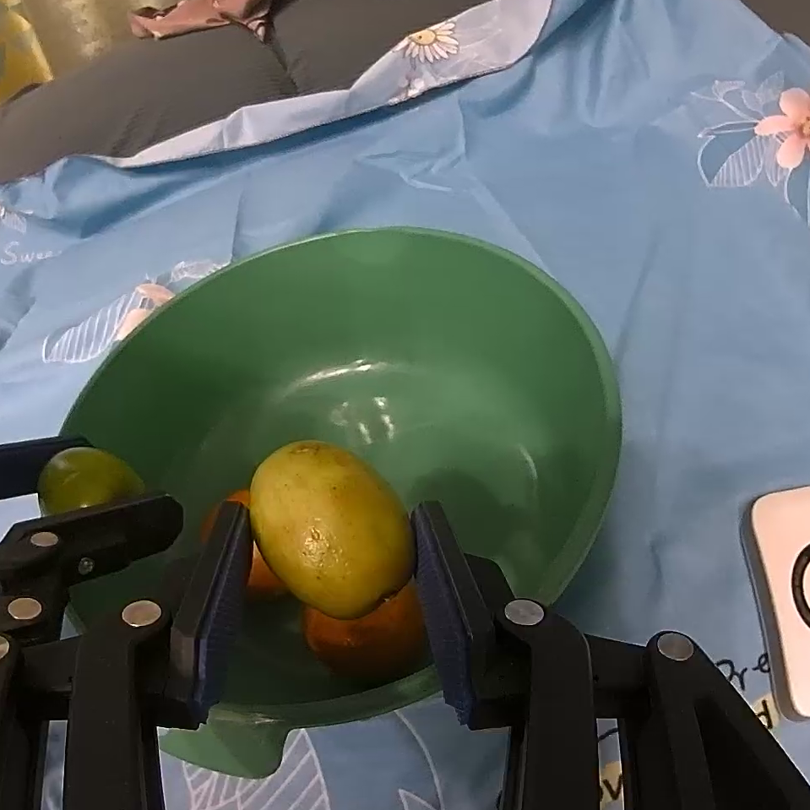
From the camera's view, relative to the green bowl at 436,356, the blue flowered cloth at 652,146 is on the right.
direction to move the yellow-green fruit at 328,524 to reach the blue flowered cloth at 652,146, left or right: right
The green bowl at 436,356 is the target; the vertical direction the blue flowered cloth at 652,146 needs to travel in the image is down.
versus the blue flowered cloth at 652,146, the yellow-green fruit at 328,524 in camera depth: closer
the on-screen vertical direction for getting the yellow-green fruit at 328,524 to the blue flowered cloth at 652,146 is up
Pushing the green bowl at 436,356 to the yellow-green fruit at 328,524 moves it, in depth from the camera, closer
